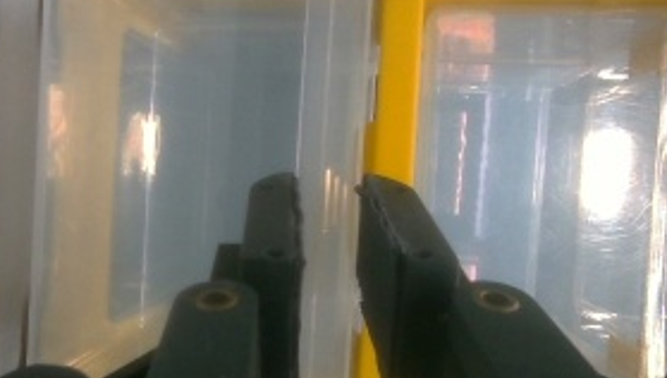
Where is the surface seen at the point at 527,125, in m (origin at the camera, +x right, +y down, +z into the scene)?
(0.057, -0.019, 0.160)

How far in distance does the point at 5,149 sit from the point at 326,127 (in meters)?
0.110

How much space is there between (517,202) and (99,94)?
0.120 m

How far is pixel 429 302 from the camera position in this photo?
7.0 cm

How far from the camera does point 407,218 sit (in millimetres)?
79

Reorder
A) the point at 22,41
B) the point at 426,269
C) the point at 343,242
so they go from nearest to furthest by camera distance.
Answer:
the point at 426,269 < the point at 343,242 < the point at 22,41

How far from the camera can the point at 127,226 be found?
0.381 ft

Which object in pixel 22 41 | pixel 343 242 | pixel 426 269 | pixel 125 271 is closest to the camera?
pixel 426 269

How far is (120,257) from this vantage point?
0.378 feet

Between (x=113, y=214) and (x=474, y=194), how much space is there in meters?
0.103

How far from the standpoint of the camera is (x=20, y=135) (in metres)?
0.152

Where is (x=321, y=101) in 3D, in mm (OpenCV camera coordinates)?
(-2, -15, 91)

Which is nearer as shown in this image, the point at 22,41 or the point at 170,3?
the point at 170,3

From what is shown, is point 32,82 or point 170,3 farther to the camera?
point 32,82

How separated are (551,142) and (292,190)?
99 millimetres

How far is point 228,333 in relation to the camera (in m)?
0.061

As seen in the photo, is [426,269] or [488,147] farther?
[488,147]

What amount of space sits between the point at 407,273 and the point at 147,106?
77mm

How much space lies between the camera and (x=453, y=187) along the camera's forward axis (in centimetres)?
16.1

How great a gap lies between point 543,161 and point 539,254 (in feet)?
0.090

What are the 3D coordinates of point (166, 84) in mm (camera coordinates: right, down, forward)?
(-39, -24, 116)

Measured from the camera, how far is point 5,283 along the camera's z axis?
0.491ft

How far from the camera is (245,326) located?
0.062 meters
